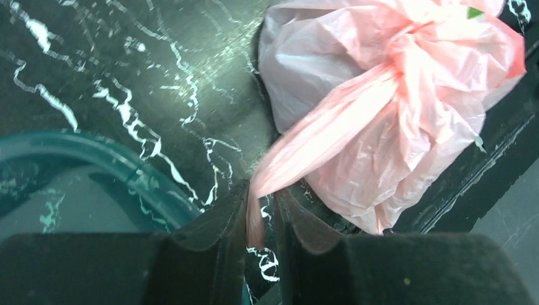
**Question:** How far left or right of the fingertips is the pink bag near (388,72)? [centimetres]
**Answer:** Right: 7.4cm

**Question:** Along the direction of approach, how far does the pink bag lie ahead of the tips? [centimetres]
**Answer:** 5.6cm

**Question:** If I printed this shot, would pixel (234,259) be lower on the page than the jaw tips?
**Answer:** Yes

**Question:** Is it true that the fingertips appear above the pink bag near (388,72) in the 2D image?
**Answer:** No

